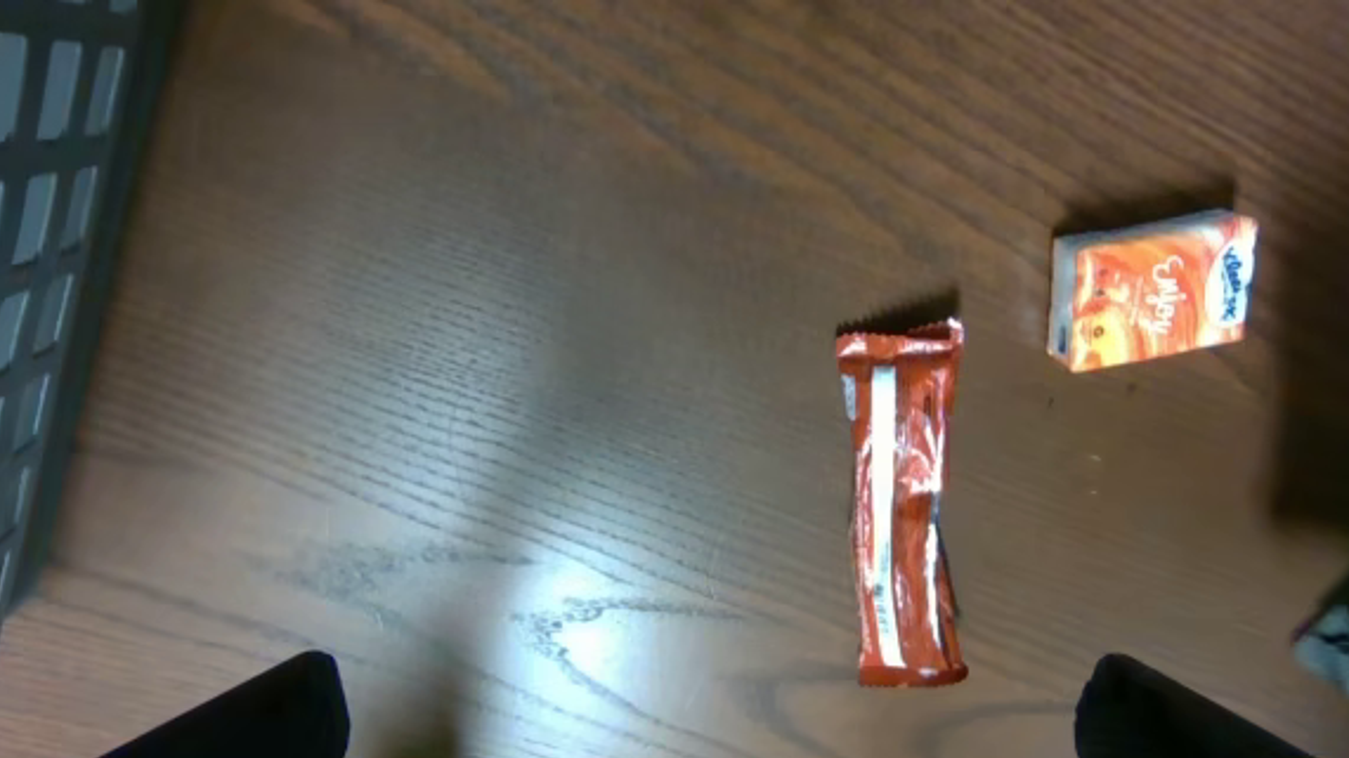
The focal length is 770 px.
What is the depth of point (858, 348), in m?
0.32
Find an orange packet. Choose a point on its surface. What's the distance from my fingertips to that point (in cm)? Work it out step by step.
Where the fingertips would meet: at (701, 698), depth ≈ 9.5 cm
Orange packet: at (1147, 282), depth ≈ 29.6 cm
Ahead = object depth - fingertip depth = 29.6 - 9.5 = 20.1 cm
Right of the fingertips ≈ 17.1 cm
Down from the fingertips ≈ -9.0 cm
Straight-line distance = √(ahead² + right² + down²) = √(20.1² + 17.1² + (-9.0)²) = 27.9 cm
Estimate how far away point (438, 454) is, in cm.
32.4
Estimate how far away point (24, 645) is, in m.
0.34
